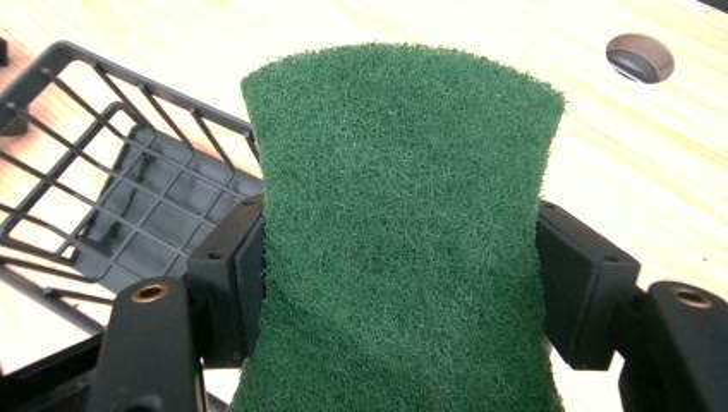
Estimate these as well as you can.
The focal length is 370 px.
Please compare point x=601, y=225 and point x=210, y=299 and say which is nearer to the camera.

point x=210, y=299

For my depth test, please say which of point x=689, y=143 and point x=332, y=299 is the farther object.

point x=689, y=143

So how far is point x=689, y=143 from point x=210, y=299? I need it in metres. Digits only.

0.321

How far from the camera would you say point x=557, y=230 is? I need it in metres. Digits only.

0.075

Guess how far point x=138, y=311 is from the lens. I need it in metres. Digits only.

0.058

how far away is point x=332, y=299 from point x=557, y=230
I need it in metres. Digits only.

0.047

